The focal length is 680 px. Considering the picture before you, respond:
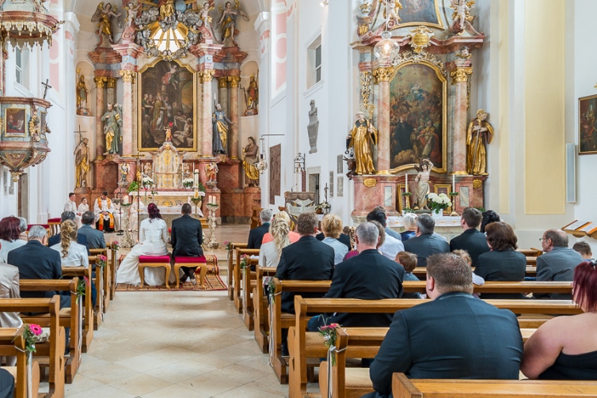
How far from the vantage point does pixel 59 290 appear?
4845 mm

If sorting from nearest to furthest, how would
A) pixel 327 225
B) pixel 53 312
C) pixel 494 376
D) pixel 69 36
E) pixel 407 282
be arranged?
1. pixel 494 376
2. pixel 53 312
3. pixel 407 282
4. pixel 327 225
5. pixel 69 36

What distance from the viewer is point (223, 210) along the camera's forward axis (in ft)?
69.9

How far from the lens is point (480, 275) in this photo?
5.43 meters

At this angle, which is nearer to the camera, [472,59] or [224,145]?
[472,59]

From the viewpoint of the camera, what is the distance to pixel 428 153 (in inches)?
427

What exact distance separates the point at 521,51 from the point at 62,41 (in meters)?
12.2

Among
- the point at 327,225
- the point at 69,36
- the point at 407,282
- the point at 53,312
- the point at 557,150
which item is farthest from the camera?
the point at 69,36

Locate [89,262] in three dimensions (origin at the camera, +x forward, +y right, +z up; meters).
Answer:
(6.60, -2.12, -0.64)

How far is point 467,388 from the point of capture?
250 centimetres

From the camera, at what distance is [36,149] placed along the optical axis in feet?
34.7

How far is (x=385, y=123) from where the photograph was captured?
35.1 feet

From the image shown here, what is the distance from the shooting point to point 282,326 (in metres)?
5.31

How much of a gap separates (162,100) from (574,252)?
54.3 feet

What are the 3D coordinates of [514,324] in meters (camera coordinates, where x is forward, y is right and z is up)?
(2.83, 0.79, -0.48)

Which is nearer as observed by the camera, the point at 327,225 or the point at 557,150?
the point at 327,225

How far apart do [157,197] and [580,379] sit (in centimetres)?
1433

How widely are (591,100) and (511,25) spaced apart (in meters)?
1.53

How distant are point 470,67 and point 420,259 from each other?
5333 millimetres

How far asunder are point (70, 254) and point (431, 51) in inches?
264

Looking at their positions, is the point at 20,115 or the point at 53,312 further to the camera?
the point at 20,115

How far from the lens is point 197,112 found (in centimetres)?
2060

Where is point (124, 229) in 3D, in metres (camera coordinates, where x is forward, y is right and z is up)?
(14.89, -3.96, -0.68)
